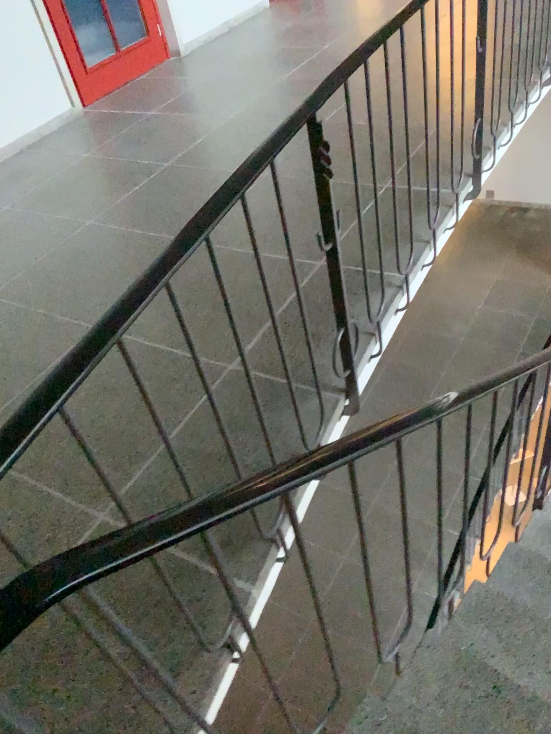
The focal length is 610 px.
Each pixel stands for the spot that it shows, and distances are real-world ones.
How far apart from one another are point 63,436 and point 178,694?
38.7 inches

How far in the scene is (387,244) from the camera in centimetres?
251

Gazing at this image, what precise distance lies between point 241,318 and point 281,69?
3.10 metres

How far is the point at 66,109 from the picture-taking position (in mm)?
4551

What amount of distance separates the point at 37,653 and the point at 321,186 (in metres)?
1.32

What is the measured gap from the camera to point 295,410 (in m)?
1.88

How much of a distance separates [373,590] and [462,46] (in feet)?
8.54

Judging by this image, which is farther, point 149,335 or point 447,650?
point 149,335

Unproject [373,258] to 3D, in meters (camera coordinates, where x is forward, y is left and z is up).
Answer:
(2.49, -0.41, 0.41)

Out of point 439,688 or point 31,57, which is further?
point 31,57

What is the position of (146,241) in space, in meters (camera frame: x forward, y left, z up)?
(2.99, 0.63, 0.58)

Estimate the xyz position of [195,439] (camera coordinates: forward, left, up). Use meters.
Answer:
(1.91, 0.25, -0.25)

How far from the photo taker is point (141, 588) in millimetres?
1527

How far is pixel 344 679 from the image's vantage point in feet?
4.41

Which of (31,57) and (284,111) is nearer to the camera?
(284,111)

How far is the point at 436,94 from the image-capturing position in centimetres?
274

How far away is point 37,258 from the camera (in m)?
3.01

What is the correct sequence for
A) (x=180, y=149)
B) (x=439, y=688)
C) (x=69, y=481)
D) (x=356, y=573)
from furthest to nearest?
1. (x=180, y=149)
2. (x=69, y=481)
3. (x=439, y=688)
4. (x=356, y=573)

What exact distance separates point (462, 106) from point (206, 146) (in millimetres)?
1593

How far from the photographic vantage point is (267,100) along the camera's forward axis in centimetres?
414

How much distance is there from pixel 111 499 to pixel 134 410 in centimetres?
35

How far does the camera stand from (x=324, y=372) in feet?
6.73

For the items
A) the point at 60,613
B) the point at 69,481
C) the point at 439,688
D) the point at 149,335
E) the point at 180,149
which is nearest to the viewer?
the point at 60,613
